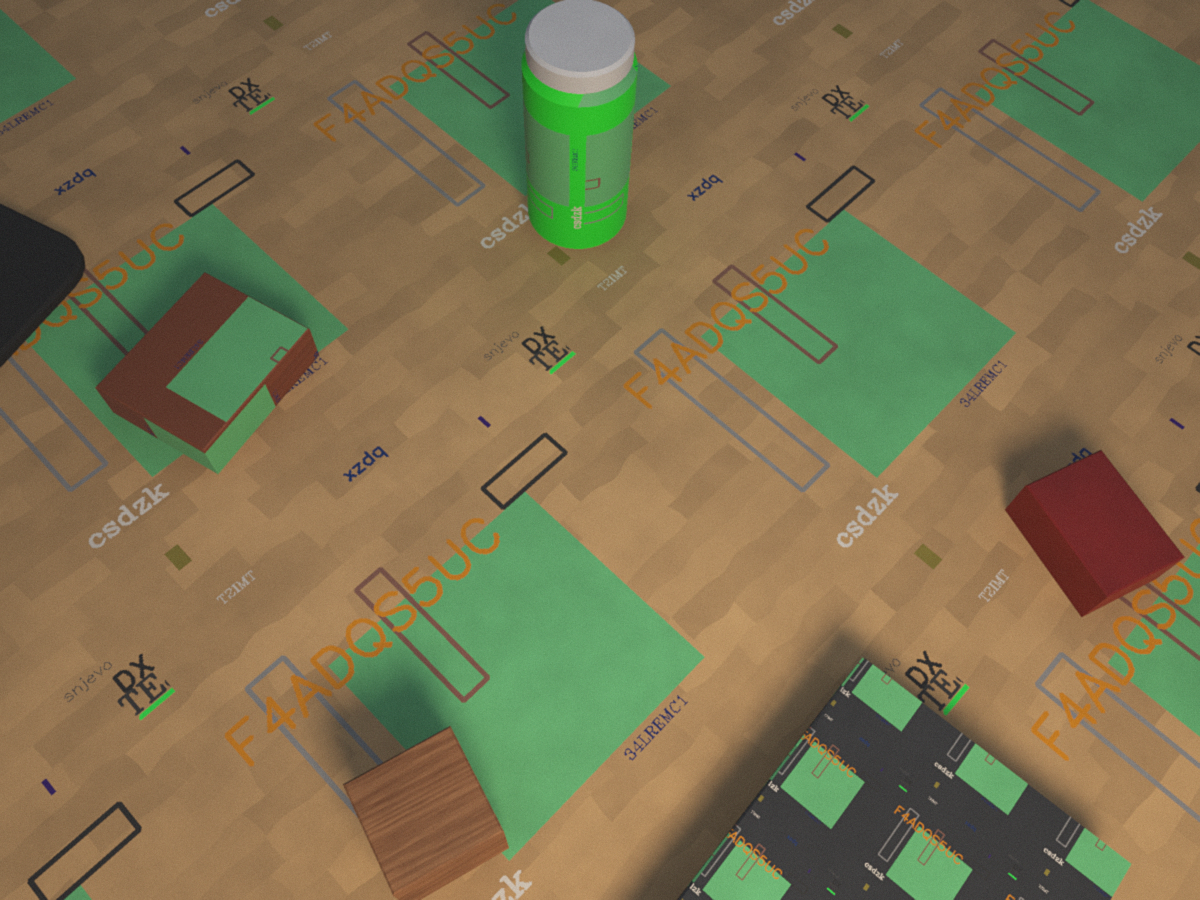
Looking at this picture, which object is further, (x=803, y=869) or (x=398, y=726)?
(x=398, y=726)

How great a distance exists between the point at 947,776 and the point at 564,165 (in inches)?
14.90

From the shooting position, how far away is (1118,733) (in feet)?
1.831

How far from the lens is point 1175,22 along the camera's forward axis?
803 mm

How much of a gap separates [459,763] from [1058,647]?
320 mm

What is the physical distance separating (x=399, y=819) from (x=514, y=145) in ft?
1.456

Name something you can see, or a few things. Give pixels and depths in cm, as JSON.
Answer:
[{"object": "cube", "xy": [426, 816], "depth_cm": 47.9}, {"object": "block", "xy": [1092, 532], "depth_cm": 57.3}]

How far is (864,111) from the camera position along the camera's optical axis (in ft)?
2.470

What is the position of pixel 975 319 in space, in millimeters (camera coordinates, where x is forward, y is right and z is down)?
(675, 232, -80)

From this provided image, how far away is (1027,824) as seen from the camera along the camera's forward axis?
50.6 centimetres

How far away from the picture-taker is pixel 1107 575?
56.2cm

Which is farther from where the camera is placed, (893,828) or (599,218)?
(599,218)

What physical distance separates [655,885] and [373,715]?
6.36 inches

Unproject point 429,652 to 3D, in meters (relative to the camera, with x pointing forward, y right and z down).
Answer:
(0.567, -0.088, 0.105)

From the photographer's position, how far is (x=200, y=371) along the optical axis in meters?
0.608

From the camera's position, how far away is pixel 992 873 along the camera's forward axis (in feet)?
1.625

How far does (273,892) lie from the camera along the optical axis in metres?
0.512
